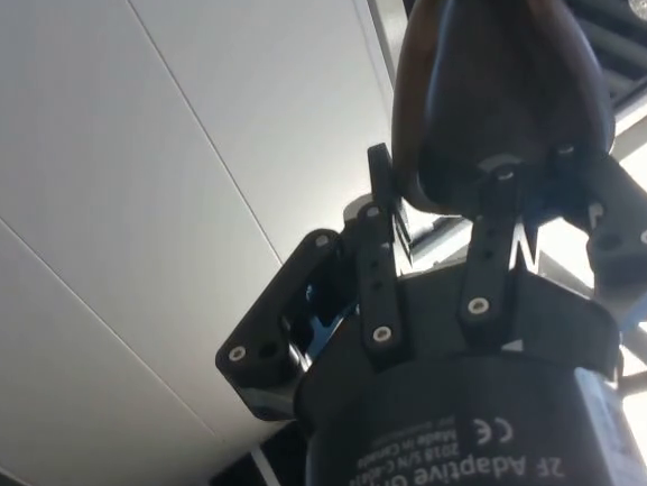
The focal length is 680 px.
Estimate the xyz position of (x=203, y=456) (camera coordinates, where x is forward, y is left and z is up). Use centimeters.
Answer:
(203.6, 35.8, -63.6)

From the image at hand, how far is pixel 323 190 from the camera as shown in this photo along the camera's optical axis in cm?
160.6

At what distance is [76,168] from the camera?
4.160 feet

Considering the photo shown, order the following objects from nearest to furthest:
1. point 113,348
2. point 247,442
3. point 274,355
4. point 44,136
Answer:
point 274,355, point 44,136, point 113,348, point 247,442

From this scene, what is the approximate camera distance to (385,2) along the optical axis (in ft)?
4.535

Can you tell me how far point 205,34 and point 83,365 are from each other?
804mm

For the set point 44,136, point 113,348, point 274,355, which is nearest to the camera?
point 274,355

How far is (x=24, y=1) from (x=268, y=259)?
79.1cm

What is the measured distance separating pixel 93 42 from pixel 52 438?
3.241 ft

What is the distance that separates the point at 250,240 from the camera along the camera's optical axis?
62.56 inches

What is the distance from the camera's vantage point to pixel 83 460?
176.7cm

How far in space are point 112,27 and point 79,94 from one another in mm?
130

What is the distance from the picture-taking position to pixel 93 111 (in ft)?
4.000

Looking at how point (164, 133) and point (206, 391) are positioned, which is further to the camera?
point (206, 391)

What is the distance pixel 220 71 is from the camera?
1.294 m

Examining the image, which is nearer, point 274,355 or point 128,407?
point 274,355

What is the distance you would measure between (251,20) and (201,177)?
1.096 ft

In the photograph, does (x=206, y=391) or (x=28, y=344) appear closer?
(x=28, y=344)

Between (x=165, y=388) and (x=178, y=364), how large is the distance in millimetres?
93

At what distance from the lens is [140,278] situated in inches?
58.82

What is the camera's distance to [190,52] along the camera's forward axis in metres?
1.243

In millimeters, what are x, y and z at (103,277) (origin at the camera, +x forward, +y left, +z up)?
(1443, 463, -73)

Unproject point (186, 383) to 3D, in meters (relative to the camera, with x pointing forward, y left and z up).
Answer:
(1.787, 0.359, -0.368)
